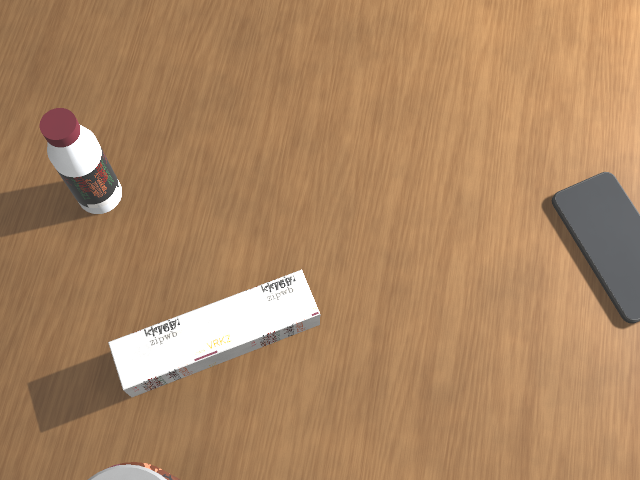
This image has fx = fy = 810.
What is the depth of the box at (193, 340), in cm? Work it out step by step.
Physical span: about 17.9 cm
Edge pixels: (117, 370), (312, 295)
Span in the image = sqrt((312 - 117)^2 + (370 - 295)^2) = 209 px
Depth = focal length * physical span / span in the image = 810 * 17.9 / 209 = 69.4 cm
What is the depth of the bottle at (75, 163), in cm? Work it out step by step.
Physical span: about 4.2 cm
Edge pixels: (59, 174), (100, 147)
Span in the image = sqrt((100 - 59)^2 + (174 - 147)^2) = 49 px
Depth = focal length * physical span / span in the image = 810 * 4.2 / 49 = 69.4 cm
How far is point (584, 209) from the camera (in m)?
0.776
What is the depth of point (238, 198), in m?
0.787
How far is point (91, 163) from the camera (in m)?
0.697
